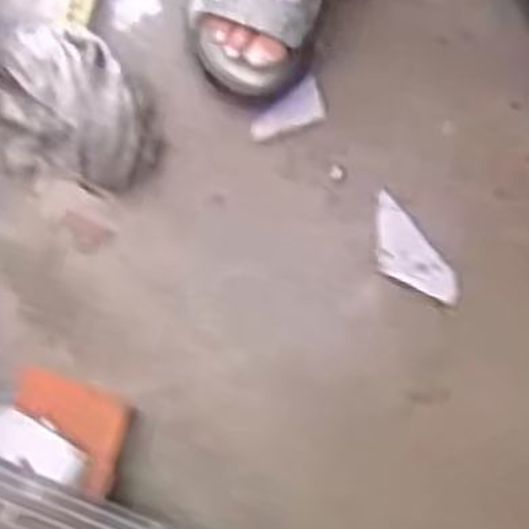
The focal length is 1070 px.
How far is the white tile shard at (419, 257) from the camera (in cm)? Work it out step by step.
Opposite edges: (377, 198), (458, 299)
True span ≈ 13.0 cm
Span in pixels = √((458 − 377)² + (299 − 198)²) = 129 px
Distance from the camera = focal length × true span / span in pixels = 1070 × 13.0 / 129 = 107.8 cm
